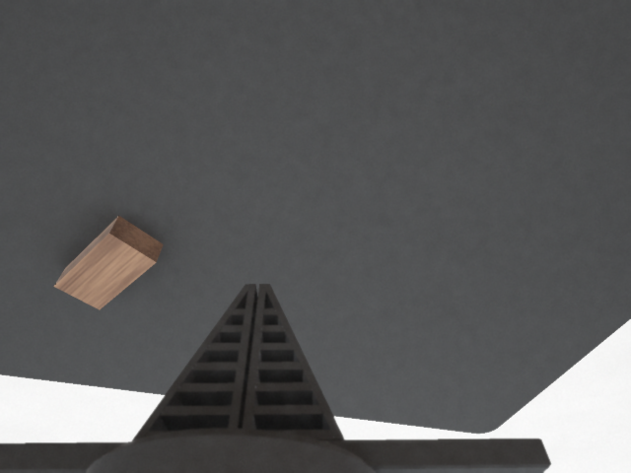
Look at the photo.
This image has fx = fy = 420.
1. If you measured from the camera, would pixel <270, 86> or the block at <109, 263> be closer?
Pixel <270, 86>
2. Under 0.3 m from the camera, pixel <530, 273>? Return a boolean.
True
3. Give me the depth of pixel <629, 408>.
0.332 m
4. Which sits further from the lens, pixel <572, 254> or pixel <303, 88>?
Pixel <572, 254>
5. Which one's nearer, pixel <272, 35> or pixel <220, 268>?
Pixel <272, 35>
